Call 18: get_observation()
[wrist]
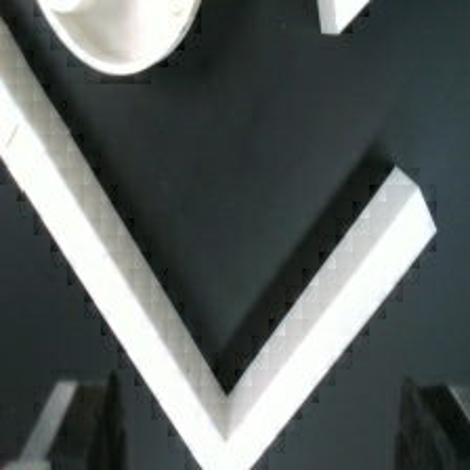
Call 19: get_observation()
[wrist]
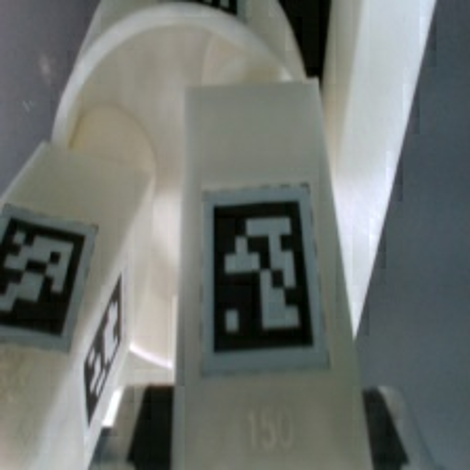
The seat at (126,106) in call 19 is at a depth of 0.124 m.
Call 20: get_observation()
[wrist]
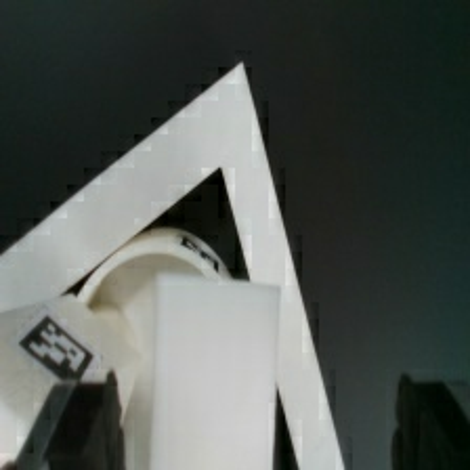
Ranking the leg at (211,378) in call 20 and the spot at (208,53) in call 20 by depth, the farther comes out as the spot at (208,53) in call 20.
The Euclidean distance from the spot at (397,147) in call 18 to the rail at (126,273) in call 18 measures 0.180 m.
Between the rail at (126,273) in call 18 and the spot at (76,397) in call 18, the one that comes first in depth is the spot at (76,397) in call 18.
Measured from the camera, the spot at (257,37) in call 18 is 0.205 m away.
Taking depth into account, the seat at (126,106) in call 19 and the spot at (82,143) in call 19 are 0.017 m apart.
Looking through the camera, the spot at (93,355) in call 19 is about 0.092 m away.
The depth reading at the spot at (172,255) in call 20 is 0.150 m.
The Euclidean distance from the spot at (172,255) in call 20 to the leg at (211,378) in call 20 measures 0.064 m.
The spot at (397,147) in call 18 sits 0.219 m from the camera.
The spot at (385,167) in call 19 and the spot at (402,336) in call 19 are 0.110 m apart.
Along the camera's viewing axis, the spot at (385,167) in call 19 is 0.113 m out.
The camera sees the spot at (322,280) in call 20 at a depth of 0.186 m.
